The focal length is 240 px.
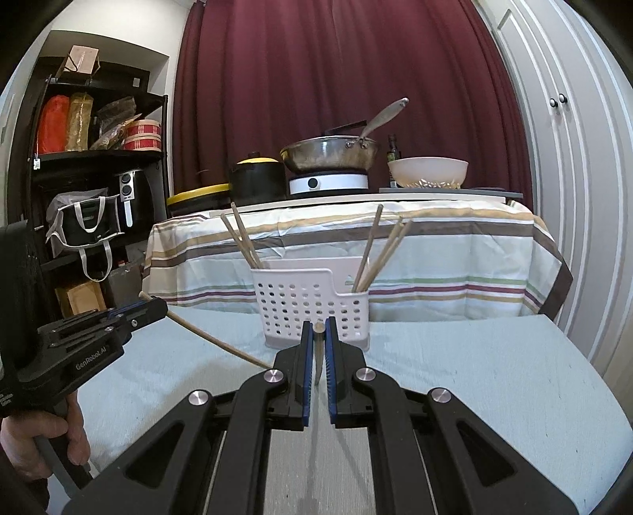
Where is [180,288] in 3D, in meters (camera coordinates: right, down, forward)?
(-0.468, 0.069, 0.727)

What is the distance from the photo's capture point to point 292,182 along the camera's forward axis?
71.4cm

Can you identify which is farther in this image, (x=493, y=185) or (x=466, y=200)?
(x=493, y=185)

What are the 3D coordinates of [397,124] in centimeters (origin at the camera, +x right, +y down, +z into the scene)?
(33.7, -61.2, 87.2)

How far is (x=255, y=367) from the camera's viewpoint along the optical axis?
35.5cm

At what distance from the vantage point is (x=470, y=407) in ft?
0.705

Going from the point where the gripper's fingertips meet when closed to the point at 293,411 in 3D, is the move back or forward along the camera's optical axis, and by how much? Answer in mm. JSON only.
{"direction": "back", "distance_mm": 62}

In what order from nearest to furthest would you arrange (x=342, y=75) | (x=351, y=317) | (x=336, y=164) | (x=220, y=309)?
(x=351, y=317) < (x=336, y=164) < (x=220, y=309) < (x=342, y=75)

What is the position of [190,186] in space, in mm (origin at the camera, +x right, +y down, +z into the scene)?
(-697, -444, 1139)

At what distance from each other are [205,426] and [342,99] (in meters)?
1.164

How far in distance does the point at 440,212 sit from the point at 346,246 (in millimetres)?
224

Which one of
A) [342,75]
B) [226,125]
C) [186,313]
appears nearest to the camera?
[186,313]

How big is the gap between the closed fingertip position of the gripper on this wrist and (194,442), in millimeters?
91

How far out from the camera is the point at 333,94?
2.974 ft

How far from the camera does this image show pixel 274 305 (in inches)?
15.12

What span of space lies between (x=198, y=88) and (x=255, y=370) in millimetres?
1439

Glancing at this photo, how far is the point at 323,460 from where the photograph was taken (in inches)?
7.43

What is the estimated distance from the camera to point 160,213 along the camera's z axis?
1023 millimetres

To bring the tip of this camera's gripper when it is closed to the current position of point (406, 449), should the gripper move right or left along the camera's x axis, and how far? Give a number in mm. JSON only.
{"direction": "right", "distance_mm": 21}

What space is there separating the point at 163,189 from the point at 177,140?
1.012 feet

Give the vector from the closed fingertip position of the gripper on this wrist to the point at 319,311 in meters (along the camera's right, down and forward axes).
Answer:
(0.001, 0.031, 0.240)

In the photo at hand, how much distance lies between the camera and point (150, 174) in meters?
0.987

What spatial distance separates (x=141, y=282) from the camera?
85.0cm

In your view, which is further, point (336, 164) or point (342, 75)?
point (342, 75)

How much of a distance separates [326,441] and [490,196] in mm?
620

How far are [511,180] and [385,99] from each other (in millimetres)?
626
